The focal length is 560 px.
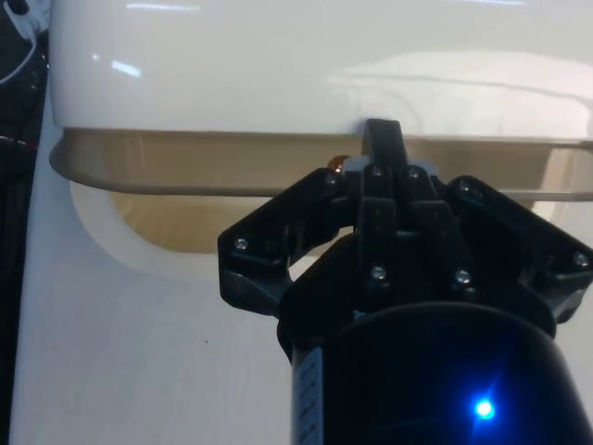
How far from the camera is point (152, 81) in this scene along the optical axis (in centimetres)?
24.5

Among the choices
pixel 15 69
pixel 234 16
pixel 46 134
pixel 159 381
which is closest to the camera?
pixel 234 16

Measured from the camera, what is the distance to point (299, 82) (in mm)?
246

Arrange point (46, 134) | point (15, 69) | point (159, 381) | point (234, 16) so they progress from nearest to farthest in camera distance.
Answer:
point (234, 16) < point (46, 134) < point (159, 381) < point (15, 69)

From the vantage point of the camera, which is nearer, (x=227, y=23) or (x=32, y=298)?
(x=227, y=23)

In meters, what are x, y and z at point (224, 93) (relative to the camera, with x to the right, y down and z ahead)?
(-0.032, -0.061, 0.247)

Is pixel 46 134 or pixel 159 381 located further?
pixel 159 381

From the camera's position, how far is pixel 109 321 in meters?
0.56

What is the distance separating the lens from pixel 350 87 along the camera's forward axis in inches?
9.73

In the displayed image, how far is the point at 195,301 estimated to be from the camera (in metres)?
0.56

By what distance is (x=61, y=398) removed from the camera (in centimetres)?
57.7

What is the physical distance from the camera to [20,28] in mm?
1188

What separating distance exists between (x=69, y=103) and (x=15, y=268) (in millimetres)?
1070

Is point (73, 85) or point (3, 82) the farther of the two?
point (3, 82)

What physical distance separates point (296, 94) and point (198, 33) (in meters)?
0.05

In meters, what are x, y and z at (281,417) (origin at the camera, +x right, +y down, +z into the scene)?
(-0.018, 0.197, 0.603)

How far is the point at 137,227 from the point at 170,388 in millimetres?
247

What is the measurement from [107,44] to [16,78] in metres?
1.15

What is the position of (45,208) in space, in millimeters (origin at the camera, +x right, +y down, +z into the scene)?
(-233, -22, 524)

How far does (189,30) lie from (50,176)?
0.33 meters

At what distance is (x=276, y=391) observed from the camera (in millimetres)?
593

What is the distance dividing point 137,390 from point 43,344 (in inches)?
4.06

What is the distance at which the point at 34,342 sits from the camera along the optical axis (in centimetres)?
55.8
